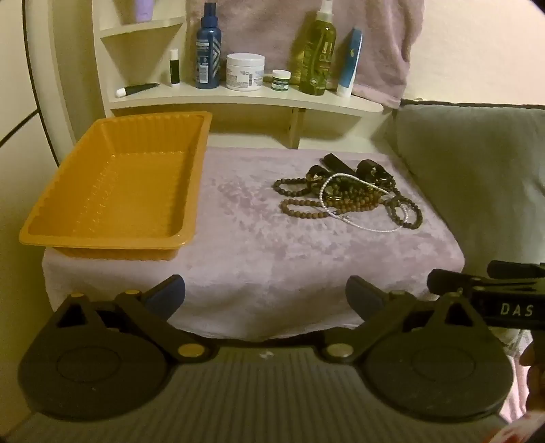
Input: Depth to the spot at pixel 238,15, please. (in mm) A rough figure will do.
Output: 321 millimetres
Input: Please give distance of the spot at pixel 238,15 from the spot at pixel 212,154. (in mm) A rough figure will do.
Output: 246 millimetres
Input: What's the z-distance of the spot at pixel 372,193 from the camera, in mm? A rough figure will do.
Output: 350 millimetres
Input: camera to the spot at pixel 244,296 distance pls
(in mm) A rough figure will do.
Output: 257 millimetres
